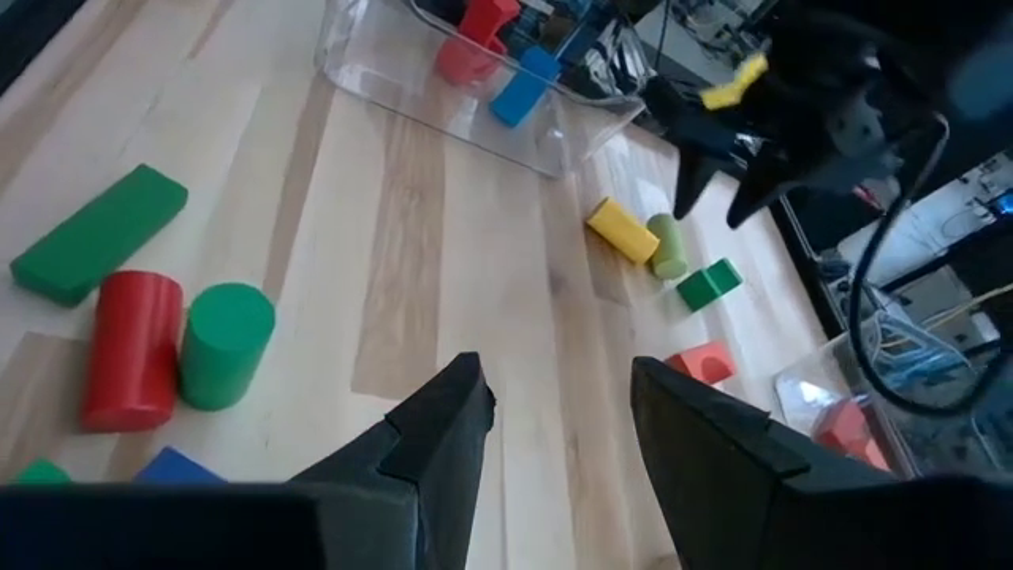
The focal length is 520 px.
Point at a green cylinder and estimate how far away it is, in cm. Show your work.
Position in the image: (225, 341)
Edge pixels: (182, 340), (262, 353)
Size in pixels = sqrt((262 - 182)^2 + (353 - 340)^2) = 81 px
Actual size ≈ 2.8 cm
Depth = focal length * actual size / size in pixels = 520 * 2.8 / 81 = 18.0 cm
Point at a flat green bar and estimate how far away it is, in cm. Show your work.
Position in the image: (100, 231)
Edge pixels: (33, 292), (172, 180)
Size in pixels = sqrt((172 - 33)^2 + (292 - 180)^2) = 179 px
Actual size ≈ 7.6 cm
Depth = focal length * actual size / size in pixels = 520 * 7.6 / 179 = 22.1 cm
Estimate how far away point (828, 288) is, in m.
0.63
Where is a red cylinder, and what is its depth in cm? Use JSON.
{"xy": [130, 347], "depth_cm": 19.5}
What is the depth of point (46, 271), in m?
0.20
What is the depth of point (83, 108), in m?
0.26
